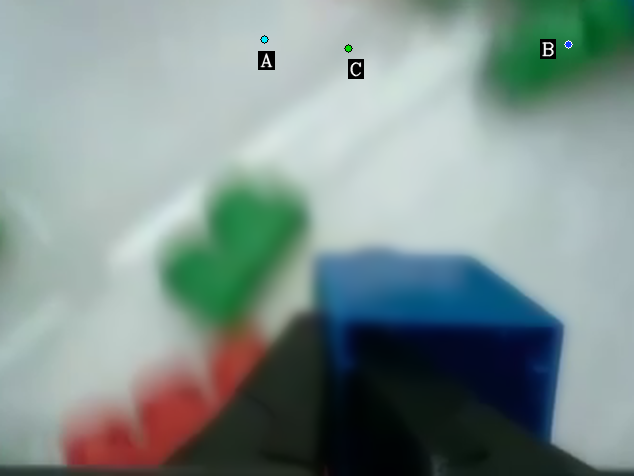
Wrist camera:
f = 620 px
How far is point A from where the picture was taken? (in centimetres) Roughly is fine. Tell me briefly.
The camera sees point A at a depth of 31 cm.
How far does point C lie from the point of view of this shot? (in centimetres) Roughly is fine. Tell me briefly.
Along the camera's viewing axis, point C is 31 cm out.
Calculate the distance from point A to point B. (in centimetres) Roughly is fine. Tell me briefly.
Measured in 3D, the distance from point A to point B is 14 cm.
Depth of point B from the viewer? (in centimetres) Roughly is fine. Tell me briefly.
Measured from the camera, point B is 29 cm away.
